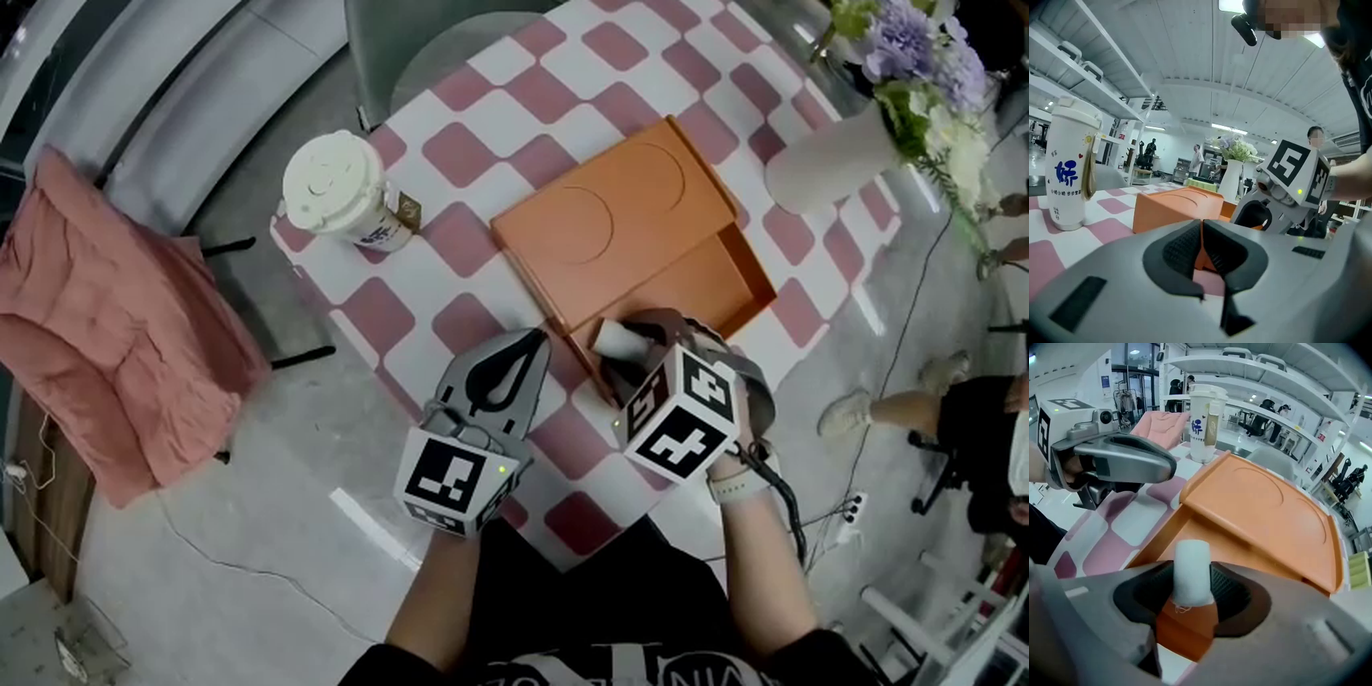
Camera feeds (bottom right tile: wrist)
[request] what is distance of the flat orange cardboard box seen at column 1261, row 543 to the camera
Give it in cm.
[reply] 8.4 centimeters
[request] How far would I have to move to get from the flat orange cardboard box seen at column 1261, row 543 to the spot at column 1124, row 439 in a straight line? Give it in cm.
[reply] 19.3 centimeters
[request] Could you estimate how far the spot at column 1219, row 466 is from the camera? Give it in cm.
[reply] 14.2 centimeters
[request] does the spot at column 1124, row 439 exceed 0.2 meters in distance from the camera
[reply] No
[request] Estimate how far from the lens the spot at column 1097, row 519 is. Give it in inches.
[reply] 5.5 inches
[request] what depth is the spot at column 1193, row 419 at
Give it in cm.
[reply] 18.5 centimeters
